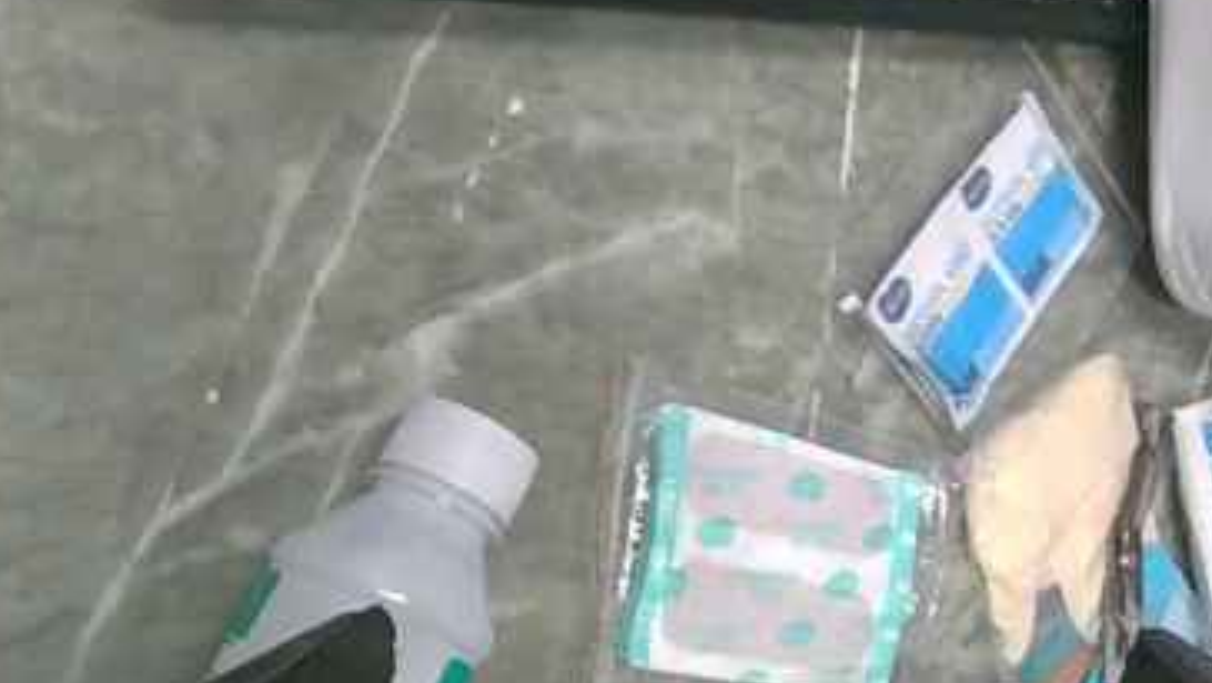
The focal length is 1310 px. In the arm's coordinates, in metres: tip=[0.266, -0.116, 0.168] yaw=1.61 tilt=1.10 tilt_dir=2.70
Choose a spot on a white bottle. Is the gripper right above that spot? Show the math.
White bottle: at (404, 548)
Spot straight below the gripper: (332, 593)
Offset right in the picture ≈ 0.012 m
Offset up in the picture ≈ 0.009 m
Picture right, in the arm's axes = (cos(yaw), sin(yaw)) = (cos(1.61), sin(1.61)) = (-0.039, 0.999)
Picture up, in the arm's axes = (-sin(yaw), cos(yaw)) = (-0.999, -0.039)
Move = offset right × picture right + offset up × picture up = 0.012 × (-0.039, 0.999) + 0.009 × (-0.999, -0.039) = (-0.009, 0.012) m
Goal = tip + move = (0.266, -0.116) + (-0.009, 0.012) = (0.257, -0.104) m
Distance to move = √((-0.009)² + 0.012²) = 0.015 m
Lined up (within 0.02 m)? 0.015 < 0.02, so yes
